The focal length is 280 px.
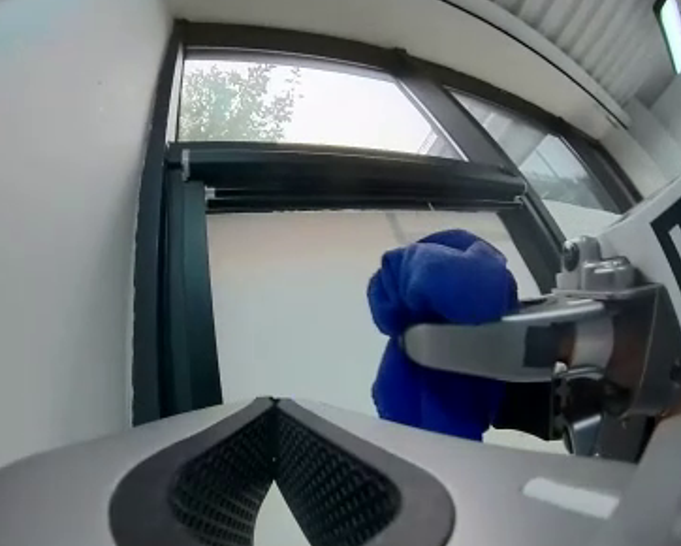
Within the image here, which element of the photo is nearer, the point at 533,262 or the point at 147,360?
the point at 147,360

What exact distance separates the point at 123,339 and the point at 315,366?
26.4cm

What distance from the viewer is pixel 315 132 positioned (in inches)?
39.67

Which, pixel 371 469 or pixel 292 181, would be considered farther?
pixel 292 181

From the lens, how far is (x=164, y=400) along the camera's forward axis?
0.803 ft

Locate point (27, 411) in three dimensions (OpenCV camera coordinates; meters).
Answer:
(-0.164, 0.080, 0.087)

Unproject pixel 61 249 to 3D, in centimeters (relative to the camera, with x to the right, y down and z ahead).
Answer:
(-20.3, -1.7, 14.6)

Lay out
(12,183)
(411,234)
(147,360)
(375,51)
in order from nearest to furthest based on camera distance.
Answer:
(12,183) < (147,360) < (411,234) < (375,51)

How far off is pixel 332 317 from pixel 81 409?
1.191 feet

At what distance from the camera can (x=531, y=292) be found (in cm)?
69.9

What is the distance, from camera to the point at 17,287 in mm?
96

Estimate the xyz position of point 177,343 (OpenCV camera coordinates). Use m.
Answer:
(-0.179, 0.082, 0.279)

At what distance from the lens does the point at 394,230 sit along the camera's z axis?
0.615 metres

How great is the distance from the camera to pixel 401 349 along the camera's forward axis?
15.6cm

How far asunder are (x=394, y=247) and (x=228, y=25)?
1.020 m

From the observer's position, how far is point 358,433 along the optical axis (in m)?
0.081

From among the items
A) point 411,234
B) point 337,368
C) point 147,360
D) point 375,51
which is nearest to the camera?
point 147,360

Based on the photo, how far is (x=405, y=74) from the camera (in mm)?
1095

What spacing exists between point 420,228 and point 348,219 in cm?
17.5

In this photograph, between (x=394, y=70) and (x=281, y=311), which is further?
(x=394, y=70)

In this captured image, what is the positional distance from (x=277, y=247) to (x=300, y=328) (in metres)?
0.151

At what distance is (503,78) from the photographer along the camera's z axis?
143.3cm

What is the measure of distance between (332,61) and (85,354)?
130.5 centimetres
